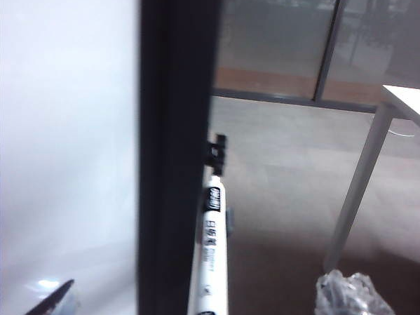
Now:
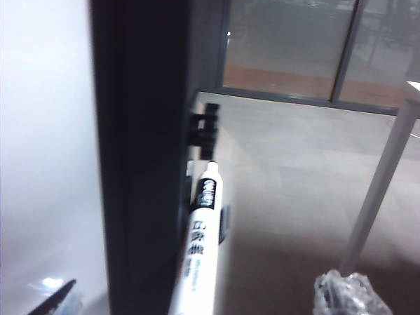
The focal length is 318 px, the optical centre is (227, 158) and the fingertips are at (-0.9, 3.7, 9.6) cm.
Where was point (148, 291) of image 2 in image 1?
[172, 275]
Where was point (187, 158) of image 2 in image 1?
[204, 175]
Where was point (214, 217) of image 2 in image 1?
[221, 218]
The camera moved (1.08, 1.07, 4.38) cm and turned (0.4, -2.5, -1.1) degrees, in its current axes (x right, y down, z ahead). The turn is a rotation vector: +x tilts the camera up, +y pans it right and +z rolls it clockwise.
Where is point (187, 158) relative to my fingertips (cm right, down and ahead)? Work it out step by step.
In image 1: (204, 175)
Lens distortion: small
Corrected for the turn = (204, 175) rotated by (-0.4, 2.5, 1.1) degrees = (218, 177)
Disparity in x = 218 - 187 = 31 px
Pixels from centre = 218 - 227 = -9 px
Depth = (focal length * move right - pixels from centre * move ahead) / disparity = (318 * 1.08 - (-9) * 4.38) / 31 = (343.44 - (-39.42)) / 31 = 382.86 / 31 = 12.4 cm
Right of the camera = (x - centre x) * depth / focal length = (187 - 227) * 12.4 / 318 = -1.6 cm
Down from the camera = (y - centre y) * depth / focal length = (158 - 158) * 12.4 / 318 = 0.0 cm
Offset = (right, down, depth) - fingertips = (-1.6, 0.0, 12.4) - (-0.9, 3.7, 9.6) = (-0.7, -3.7, 2.8) cm
If I closed now, would that point be between the fingertips? no
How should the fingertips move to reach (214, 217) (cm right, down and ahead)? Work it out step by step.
In image 1: (221, 218)
Lens distortion: small
Corrected for the turn = (221, 218) rotated by (-0.4, 2.5, 1.1) degrees = (234, 220)
Disparity in x = 234 - 214 = 20 px
Pixels from centre = 234 - 227 = 7 px
Depth = (focal length * move right - pixels from centre * move ahead) / disparity = (318 * 1.08 - 7 * 4.38) / 20 = (343.44 - 30.66) / 20 = 312.78 / 20 = 15.6 cm
Right of the camera = (x - centre x) * depth / focal length = (214 - 227) * 15.6 / 318 = -0.6 cm
Down from the camera = (y - centre y) * depth / focal length = (217 - 158) * 15.6 / 318 = 2.9 cm
Offset = (right, down, depth) - fingertips = (-0.6, 2.9, 15.6) - (-0.9, 3.7, 9.6) = (0.3, -0.8, 6.0) cm
If I closed now, would that point be between the fingertips? no
